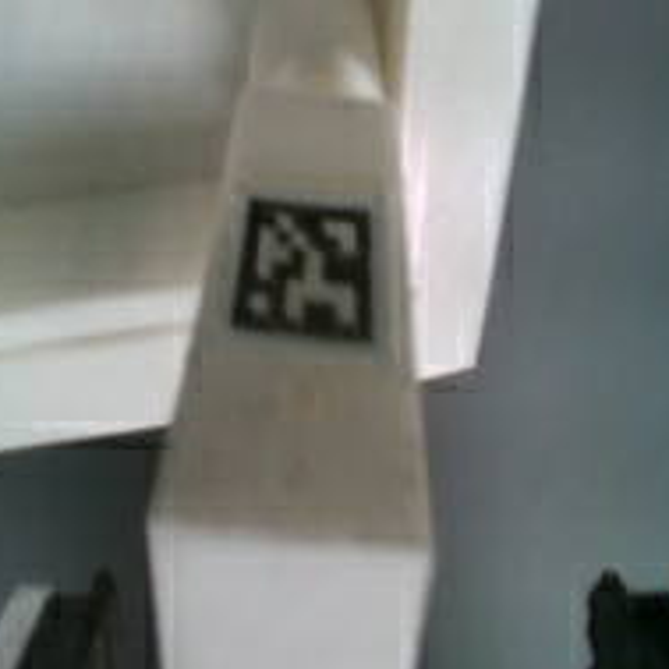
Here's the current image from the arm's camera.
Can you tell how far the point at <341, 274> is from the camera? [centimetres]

9.2

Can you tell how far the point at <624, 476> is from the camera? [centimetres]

25.7

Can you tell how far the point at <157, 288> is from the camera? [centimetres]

15.1

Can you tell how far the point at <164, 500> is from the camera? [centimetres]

6.9

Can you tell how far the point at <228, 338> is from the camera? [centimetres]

8.3

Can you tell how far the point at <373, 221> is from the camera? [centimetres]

10.0

